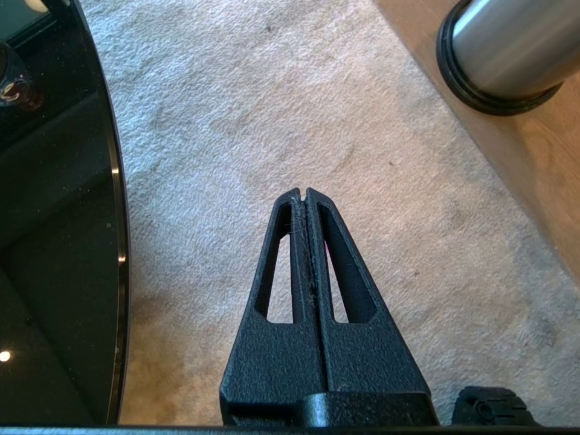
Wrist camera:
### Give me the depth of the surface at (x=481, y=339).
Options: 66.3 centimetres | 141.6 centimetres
66.3 centimetres

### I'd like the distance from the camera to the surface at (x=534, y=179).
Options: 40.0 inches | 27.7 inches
27.7 inches

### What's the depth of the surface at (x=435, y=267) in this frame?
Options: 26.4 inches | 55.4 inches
26.4 inches

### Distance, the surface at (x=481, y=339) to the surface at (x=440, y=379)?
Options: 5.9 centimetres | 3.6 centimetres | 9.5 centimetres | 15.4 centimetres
9.5 centimetres

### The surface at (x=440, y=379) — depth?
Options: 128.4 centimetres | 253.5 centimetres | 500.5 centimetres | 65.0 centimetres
65.0 centimetres

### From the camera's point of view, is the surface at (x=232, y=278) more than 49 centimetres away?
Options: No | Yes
Yes

